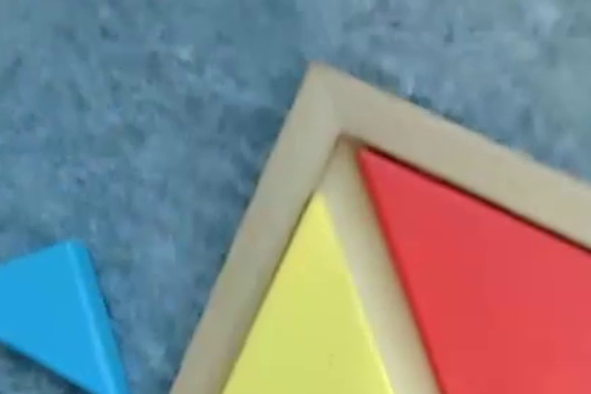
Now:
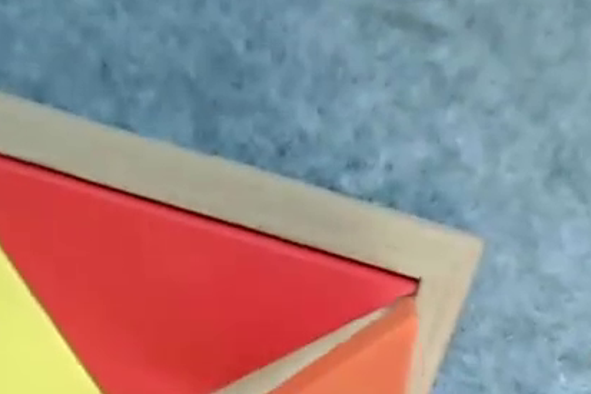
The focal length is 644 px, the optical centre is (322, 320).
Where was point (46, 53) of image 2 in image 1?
[474, 93]
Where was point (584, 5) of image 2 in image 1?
out of view
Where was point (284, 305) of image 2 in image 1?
out of view
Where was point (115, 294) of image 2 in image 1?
[502, 330]
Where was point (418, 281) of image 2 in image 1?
out of view
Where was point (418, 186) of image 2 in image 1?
out of view
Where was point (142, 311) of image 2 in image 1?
[526, 354]
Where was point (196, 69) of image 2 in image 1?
out of view
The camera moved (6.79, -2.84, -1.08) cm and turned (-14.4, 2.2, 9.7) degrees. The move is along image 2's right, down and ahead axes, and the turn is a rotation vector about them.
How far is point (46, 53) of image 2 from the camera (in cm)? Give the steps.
Match in image 1: (474, 93)
Lens distortion: small
Without the rotation = (474, 93) rotated by (14.4, -2.2, -9.7) degrees = (407, -133)
Disparity in x = 407 - 46 = 361 px
Pixels from centre = 407 - 322 = 85 px
Depth = (focal length * move right - pixels from centre * move ahead) / disparity = (644 * 6.79 - 85 * (-1.08)) / 361 = (4372.76 - (-91.8)) / 361 = 4464.56 / 361 = 12.4 cm
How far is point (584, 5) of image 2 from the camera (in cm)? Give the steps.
Match in image 1: out of view, so can't triangulate
Estimated depth ≈ 12.0 cm
